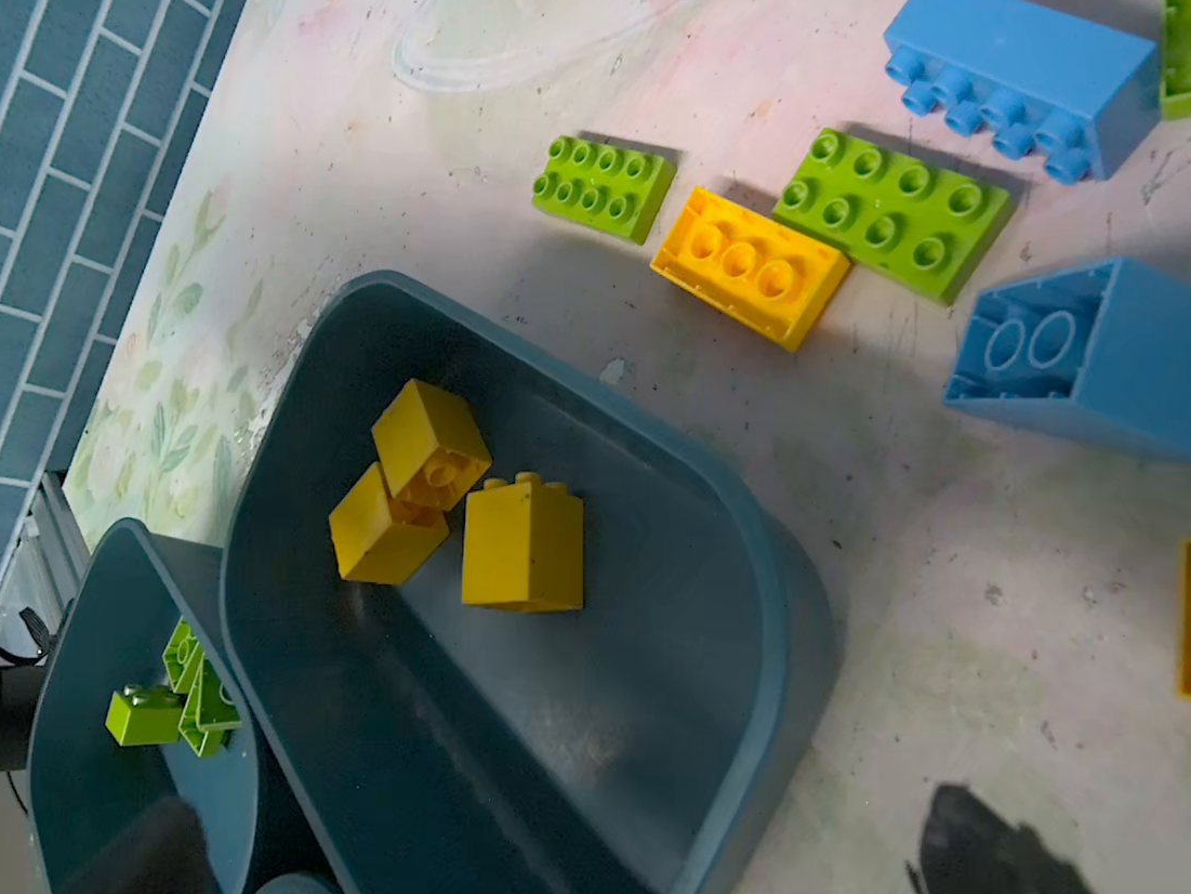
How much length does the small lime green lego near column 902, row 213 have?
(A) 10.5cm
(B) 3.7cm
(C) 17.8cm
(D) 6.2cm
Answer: (D) 6.2cm
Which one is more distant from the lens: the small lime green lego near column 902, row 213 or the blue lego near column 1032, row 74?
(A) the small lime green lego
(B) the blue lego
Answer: (A) the small lime green lego
